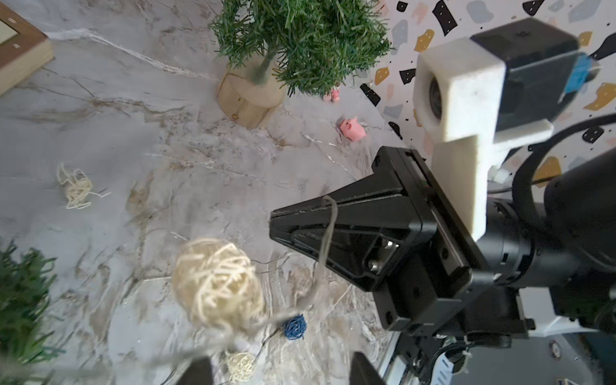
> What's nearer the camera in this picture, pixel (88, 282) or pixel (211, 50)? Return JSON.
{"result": "pixel (88, 282)"}
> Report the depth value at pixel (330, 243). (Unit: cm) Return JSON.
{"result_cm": 17.9}
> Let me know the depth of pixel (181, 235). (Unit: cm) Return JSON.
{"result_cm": 33.0}
